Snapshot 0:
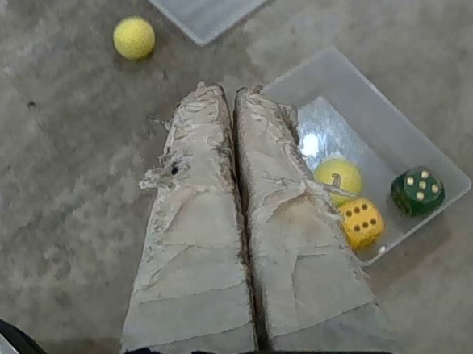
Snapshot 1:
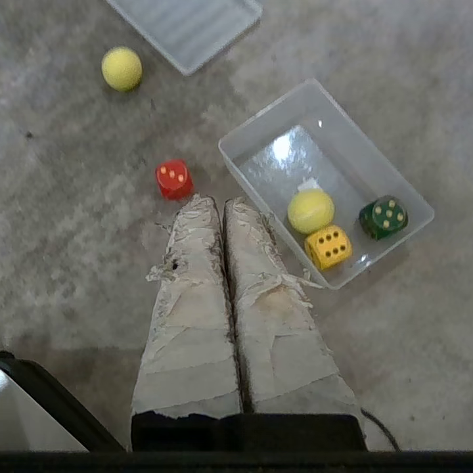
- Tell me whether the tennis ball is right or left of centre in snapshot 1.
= right
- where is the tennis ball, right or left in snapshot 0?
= left
